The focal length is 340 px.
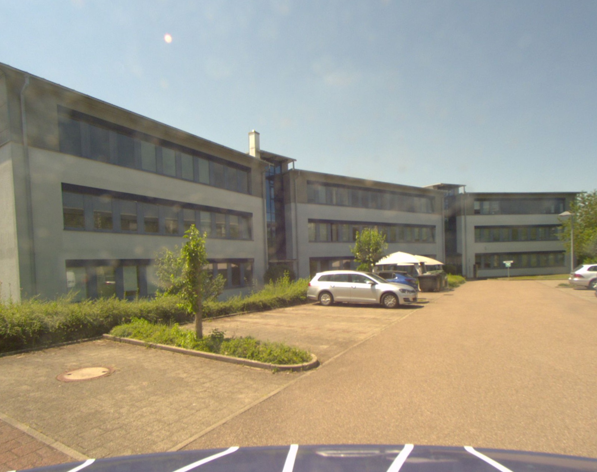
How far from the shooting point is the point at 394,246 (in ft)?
112

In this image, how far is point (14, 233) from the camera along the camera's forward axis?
1269 centimetres

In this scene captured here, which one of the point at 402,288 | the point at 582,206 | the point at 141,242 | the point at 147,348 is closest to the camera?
the point at 147,348

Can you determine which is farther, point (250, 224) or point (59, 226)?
point (250, 224)

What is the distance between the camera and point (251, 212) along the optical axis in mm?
24327

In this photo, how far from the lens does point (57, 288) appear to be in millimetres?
13619

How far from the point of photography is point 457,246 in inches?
1598

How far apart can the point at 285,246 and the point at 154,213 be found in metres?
12.2

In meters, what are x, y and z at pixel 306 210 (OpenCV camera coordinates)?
(0.67, -2.04, 28.50)

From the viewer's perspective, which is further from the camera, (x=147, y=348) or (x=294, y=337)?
(x=294, y=337)

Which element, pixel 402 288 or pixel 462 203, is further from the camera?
pixel 462 203

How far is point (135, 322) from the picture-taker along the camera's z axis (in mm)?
8138

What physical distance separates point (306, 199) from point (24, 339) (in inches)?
930

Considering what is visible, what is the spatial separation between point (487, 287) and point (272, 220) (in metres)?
16.7

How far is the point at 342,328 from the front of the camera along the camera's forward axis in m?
9.38

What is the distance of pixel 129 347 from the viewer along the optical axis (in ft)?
22.1

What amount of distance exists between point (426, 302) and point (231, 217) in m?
14.4

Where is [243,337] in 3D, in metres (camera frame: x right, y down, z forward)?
(-1.38, 2.55, 8.23)

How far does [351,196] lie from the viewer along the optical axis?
3163 centimetres

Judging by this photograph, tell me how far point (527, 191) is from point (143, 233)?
4212 cm

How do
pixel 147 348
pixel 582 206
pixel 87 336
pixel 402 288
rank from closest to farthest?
1. pixel 147 348
2. pixel 87 336
3. pixel 402 288
4. pixel 582 206

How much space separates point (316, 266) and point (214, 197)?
43.4 feet

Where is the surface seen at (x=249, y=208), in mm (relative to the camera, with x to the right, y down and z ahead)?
(-3440, -1861, 24173)
